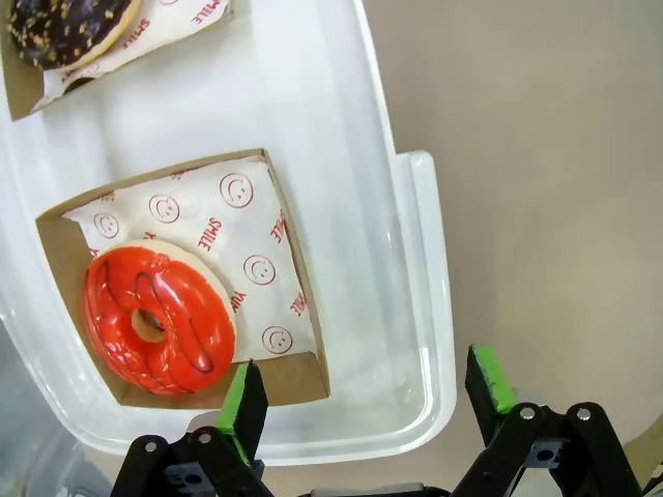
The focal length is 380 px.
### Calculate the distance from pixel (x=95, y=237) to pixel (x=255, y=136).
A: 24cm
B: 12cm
B

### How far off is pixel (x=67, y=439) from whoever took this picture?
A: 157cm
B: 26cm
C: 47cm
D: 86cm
B

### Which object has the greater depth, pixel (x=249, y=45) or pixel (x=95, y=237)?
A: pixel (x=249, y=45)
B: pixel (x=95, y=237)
B

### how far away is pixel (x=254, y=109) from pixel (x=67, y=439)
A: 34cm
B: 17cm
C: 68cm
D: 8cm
A

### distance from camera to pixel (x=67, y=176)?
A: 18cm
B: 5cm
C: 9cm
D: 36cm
A

